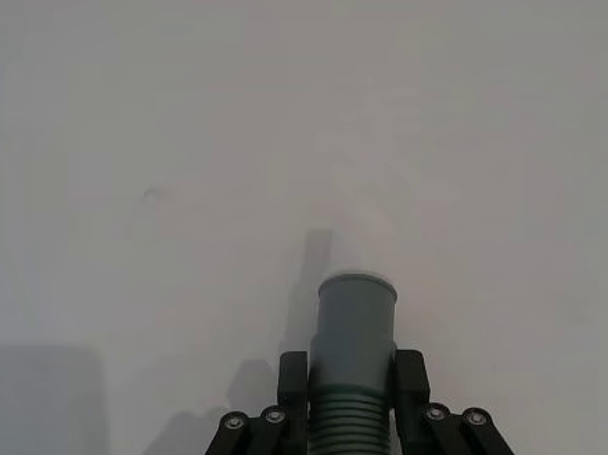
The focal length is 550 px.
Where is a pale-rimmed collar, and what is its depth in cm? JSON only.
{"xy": [356, 291], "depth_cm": 16.9}
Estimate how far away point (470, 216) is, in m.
0.21
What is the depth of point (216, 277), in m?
0.20
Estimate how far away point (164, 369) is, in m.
0.19
